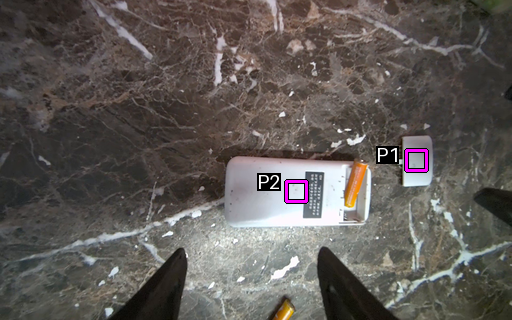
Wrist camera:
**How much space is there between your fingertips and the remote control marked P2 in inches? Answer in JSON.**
{"estimate_in": 2.8}

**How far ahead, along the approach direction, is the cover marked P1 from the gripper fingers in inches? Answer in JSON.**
{"estimate_in": 3.9}

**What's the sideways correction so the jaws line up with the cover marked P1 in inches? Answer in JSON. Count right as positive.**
{"right_in": 6.9}

